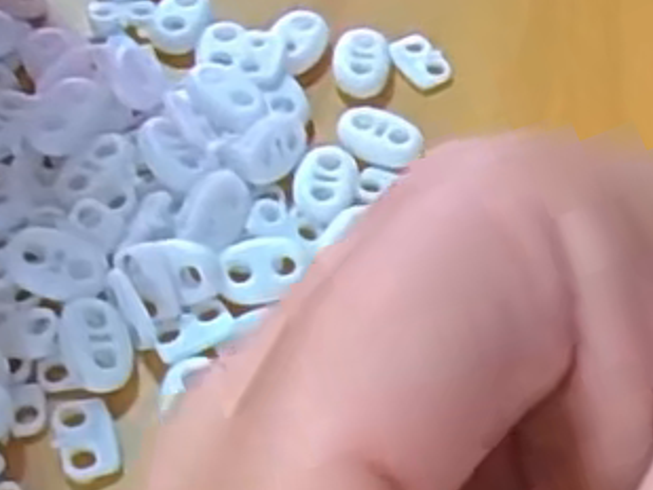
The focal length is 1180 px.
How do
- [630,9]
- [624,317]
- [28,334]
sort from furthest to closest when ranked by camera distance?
[630,9], [28,334], [624,317]

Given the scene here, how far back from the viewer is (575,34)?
34.1 centimetres

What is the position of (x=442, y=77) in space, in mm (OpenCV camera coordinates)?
(32, -46, 318)

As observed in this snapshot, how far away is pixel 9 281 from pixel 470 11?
14.9 centimetres

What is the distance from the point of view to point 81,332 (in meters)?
0.26

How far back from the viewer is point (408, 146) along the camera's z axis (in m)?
0.30

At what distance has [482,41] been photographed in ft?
1.08

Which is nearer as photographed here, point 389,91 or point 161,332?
point 161,332

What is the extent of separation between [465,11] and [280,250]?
0.10 metres

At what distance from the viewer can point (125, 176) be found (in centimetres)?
28.3

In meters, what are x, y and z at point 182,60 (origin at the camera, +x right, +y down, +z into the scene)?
(-0.039, -0.050, 0.324)

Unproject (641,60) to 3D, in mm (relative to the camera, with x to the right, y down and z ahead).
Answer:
(93, -55, 343)

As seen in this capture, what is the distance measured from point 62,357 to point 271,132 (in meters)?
0.07

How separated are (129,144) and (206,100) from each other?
2.3 cm

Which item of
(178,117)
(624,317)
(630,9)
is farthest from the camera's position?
(630,9)

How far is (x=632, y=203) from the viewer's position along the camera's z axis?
121 millimetres

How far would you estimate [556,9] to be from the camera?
343 millimetres

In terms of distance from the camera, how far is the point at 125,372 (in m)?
0.26

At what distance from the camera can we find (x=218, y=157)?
286mm

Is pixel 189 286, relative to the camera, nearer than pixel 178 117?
Yes

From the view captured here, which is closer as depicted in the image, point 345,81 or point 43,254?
point 43,254

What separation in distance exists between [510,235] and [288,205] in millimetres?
173
